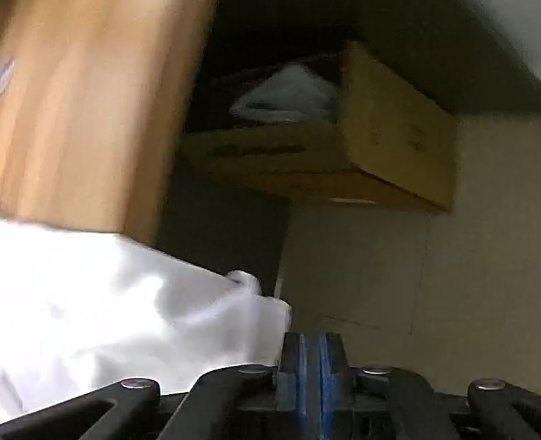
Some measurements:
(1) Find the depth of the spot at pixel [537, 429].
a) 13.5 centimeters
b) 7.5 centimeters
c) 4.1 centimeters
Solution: b)
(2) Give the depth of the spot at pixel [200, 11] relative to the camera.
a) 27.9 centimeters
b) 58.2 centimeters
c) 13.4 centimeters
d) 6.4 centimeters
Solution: a)
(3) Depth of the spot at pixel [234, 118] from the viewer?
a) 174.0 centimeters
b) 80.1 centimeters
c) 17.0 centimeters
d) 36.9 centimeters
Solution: b)
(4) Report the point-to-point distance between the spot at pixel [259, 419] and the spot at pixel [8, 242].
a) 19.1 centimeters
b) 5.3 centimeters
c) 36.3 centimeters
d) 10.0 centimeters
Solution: c)
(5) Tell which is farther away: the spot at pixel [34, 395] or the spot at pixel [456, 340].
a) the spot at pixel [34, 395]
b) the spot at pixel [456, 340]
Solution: b)
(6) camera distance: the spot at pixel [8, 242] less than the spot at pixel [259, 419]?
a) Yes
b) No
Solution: b)
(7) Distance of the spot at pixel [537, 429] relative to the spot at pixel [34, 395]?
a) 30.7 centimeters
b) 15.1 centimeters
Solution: a)
